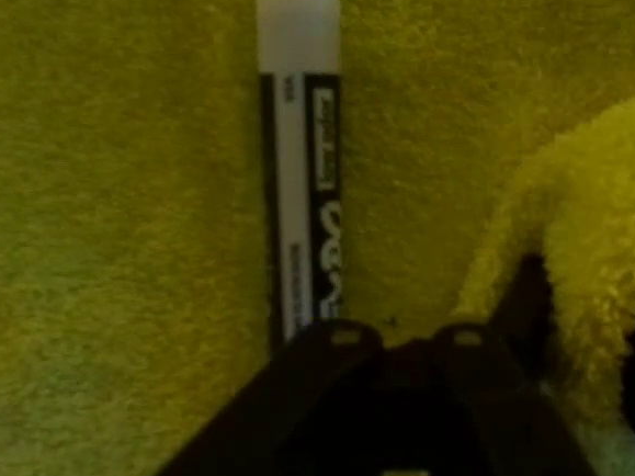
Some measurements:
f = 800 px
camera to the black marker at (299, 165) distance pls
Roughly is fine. 18 centimetres.
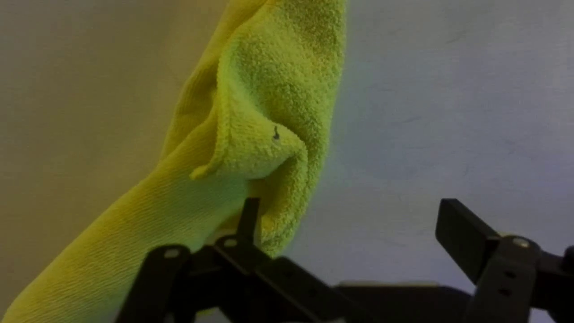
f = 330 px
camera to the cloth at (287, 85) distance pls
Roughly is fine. 18 centimetres.
